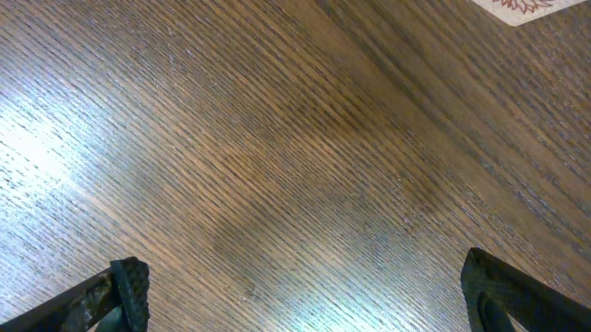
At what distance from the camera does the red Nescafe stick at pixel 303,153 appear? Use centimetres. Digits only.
Can't see any red Nescafe stick.
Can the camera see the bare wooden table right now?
Yes.
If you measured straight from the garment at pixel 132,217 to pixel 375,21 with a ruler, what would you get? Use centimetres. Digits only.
No garment in this image.
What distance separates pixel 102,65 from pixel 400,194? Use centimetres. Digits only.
11.7
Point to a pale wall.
Not in this picture.
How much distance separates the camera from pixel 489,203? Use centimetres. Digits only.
11.1
